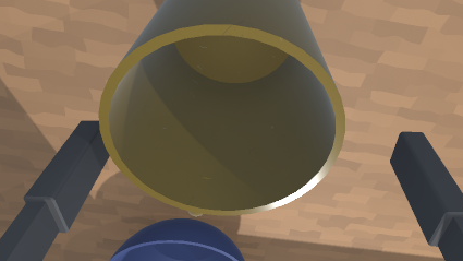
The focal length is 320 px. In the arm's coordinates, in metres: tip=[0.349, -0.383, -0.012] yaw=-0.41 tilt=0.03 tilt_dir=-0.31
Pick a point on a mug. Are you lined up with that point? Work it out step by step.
Mug: pixel (224, 95)
Spot straight below the gripper: (249, 52)
Offset right in the image ≈ -0.014 m
Offset up in the image ≈ -0.021 m
Image right, in the arm's axes = (cos(yaw), sin(yaw)) = (cos(-0.41), sin(-0.41)) = (0.917, -0.399)
Image up, in the arm's axes = (-sin(yaw), cos(yaw)) = (0.399, 0.917)
Move = offset right × image right + offset up × image up = -0.014 × (0.917, -0.399) + (-0.021) × (0.399, 0.917) = (-0.021, -0.014) m
Target = tip + move = (0.349, -0.383) + (-0.021, -0.014) = (0.328, -0.397) m
Distance to move = √((-0.021)² + (-0.014)²) = 0.025 m
Lined up (within 0.02 m)? 0.025 ≥ 0.02, so no
